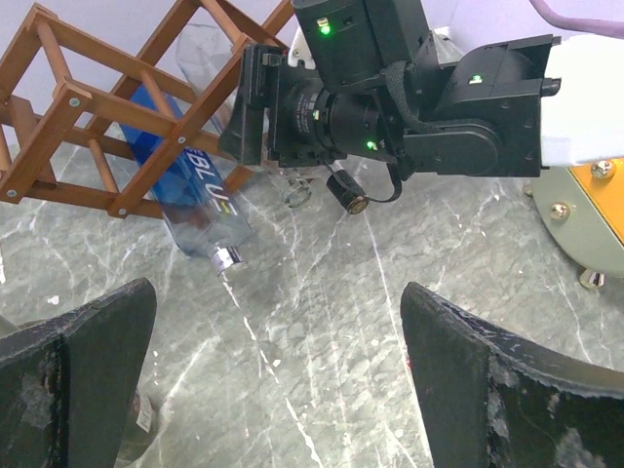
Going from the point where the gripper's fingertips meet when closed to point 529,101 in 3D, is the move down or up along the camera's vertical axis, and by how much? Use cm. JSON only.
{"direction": "up", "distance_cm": 8.8}

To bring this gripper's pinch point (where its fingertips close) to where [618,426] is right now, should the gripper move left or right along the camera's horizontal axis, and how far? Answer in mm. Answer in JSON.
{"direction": "right", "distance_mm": 50}

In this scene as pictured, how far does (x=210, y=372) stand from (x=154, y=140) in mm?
268

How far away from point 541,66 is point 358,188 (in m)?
0.24

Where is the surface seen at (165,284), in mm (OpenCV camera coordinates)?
(-172, 59, 484)

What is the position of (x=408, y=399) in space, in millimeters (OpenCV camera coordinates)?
(100, 173, 442)

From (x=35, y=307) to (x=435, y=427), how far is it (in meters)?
0.48

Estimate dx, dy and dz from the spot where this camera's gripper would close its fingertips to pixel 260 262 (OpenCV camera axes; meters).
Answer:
(-0.051, 0.017, 0.365)

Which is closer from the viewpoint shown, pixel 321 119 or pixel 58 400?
pixel 58 400

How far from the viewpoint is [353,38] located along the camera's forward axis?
0.25 meters

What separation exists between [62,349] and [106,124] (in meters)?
0.47

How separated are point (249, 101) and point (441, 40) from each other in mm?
648

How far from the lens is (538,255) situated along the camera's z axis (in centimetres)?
56.7

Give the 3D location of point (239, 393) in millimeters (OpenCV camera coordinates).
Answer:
(-75, 163, 427)

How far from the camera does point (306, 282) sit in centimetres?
50.6

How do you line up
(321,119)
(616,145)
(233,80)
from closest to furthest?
1. (616,145)
2. (321,119)
3. (233,80)

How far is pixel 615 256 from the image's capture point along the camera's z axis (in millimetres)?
477

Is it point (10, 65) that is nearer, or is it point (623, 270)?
point (10, 65)

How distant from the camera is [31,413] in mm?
76

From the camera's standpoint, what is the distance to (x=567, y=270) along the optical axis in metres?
0.56

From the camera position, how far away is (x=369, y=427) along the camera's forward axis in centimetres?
42.2

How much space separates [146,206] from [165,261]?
7.6cm

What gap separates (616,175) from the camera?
1.531 ft

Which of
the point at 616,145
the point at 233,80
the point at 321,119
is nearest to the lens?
the point at 616,145

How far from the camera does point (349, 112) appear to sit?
11.70 inches

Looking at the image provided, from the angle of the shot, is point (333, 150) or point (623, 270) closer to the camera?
point (333, 150)

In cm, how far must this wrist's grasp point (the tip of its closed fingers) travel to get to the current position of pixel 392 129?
17.1
